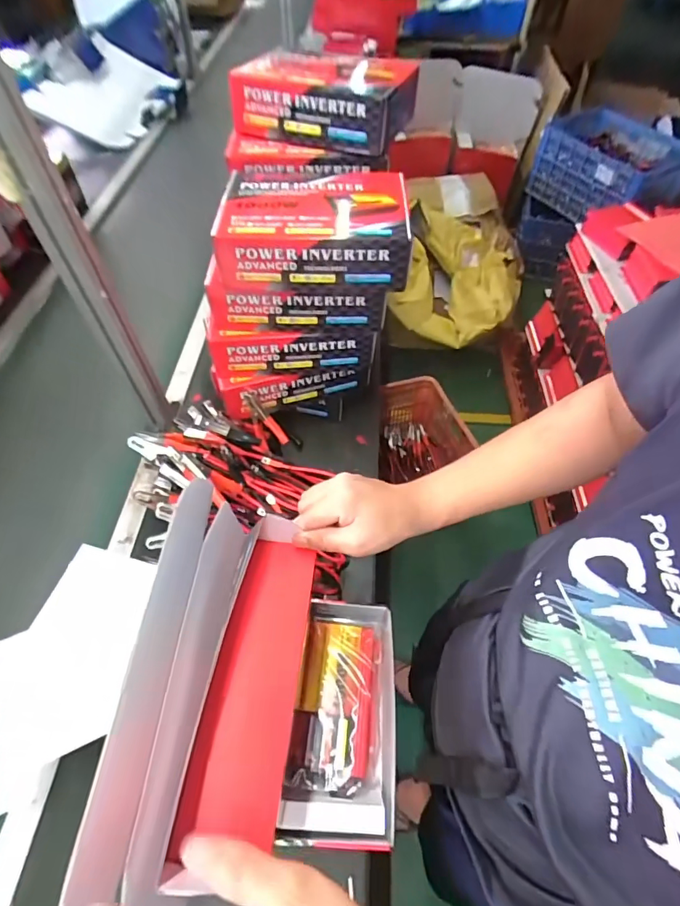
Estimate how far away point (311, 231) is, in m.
0.640
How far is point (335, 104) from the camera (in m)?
0.737
